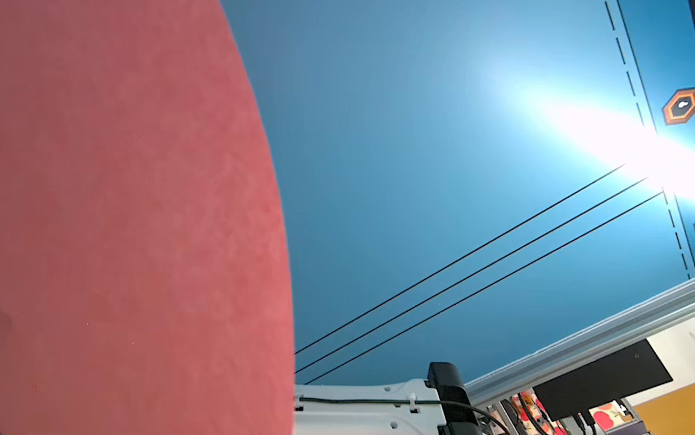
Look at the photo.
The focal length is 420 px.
Input: Next: the surface at x=322, y=59 or the surface at x=550, y=179, which is closer to the camera?
Output: The surface at x=322, y=59.
Input: Kindly provide the distance between the surface at x=380, y=300 and the surface at x=11, y=165.
Output: ~63.3cm.
Input: So how far away from us is the surface at x=301, y=221 in this picture?
Output: ~61.7cm.
Input: Could you estimate how far the surface at x=542, y=223 is from the camera?
Output: ~65.7cm.
Input: Tell me the distance from the viewpoint to the surface at x=500, y=339.
Output: ~75.7cm.
